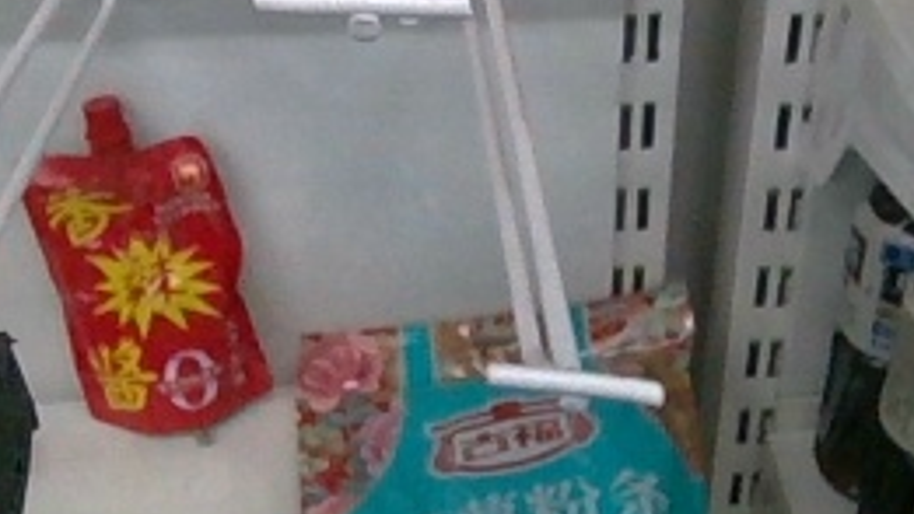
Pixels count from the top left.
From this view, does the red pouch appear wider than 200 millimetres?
No.
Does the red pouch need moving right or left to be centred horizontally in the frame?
Right.
